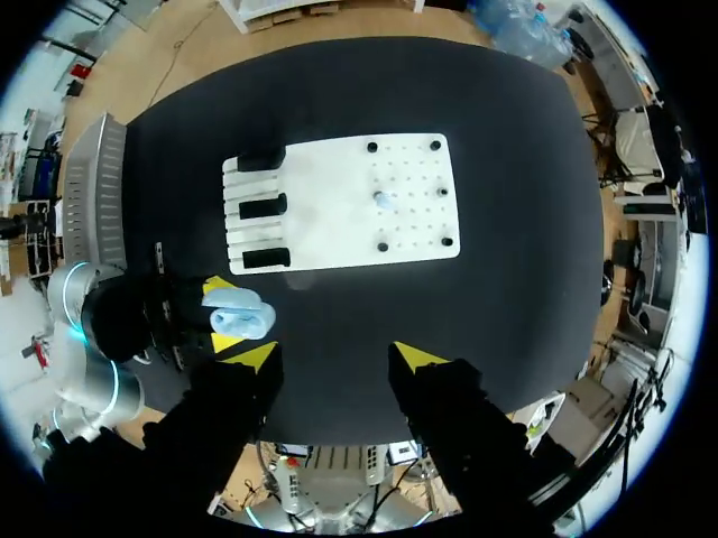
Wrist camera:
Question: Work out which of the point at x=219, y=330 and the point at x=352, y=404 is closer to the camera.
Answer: point at x=219, y=330

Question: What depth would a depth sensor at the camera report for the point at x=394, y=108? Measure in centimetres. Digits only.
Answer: 25.5

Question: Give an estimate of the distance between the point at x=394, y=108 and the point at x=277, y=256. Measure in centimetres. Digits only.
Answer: 23.8

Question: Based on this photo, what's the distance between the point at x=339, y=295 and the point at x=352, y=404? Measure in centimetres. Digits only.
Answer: 17.8

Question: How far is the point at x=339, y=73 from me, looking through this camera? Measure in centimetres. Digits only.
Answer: 25.2

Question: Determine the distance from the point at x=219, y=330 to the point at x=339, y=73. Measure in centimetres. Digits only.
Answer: 34.0

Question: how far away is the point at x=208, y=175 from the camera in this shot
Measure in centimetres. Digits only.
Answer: 28.2

